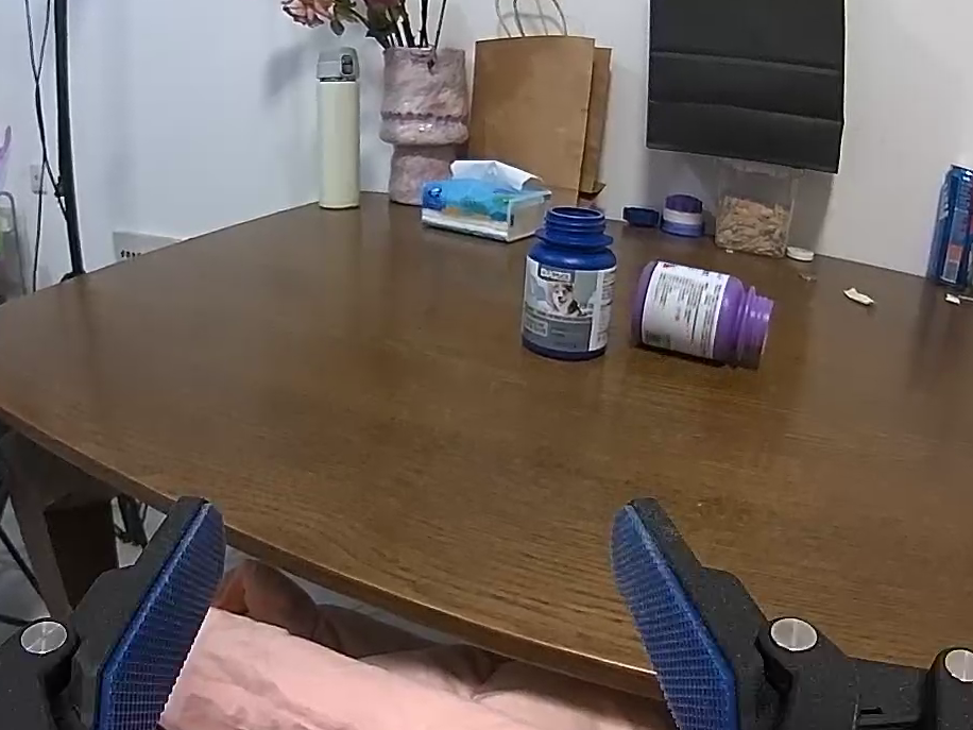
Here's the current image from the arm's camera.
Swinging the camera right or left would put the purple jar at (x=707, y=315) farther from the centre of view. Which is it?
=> left
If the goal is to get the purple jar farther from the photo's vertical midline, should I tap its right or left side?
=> left
